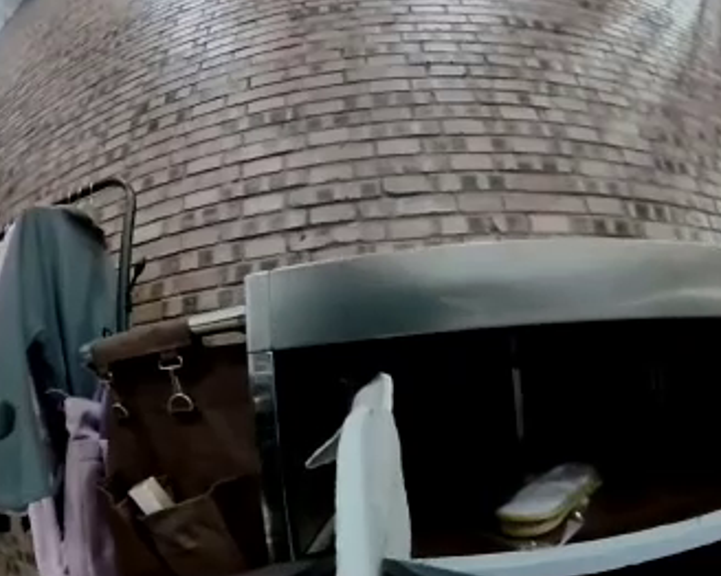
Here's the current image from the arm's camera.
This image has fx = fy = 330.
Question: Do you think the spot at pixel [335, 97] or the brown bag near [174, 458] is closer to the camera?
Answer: the brown bag near [174, 458]

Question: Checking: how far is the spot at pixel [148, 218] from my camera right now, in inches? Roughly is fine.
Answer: roughly 37 inches

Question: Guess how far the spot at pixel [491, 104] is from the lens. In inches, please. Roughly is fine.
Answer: roughly 37 inches

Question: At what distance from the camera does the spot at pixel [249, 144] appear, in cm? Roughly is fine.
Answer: roughly 96 centimeters

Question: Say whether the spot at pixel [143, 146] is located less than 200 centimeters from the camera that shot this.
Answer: yes

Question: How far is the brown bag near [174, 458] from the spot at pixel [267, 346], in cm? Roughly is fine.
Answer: roughly 18 centimeters

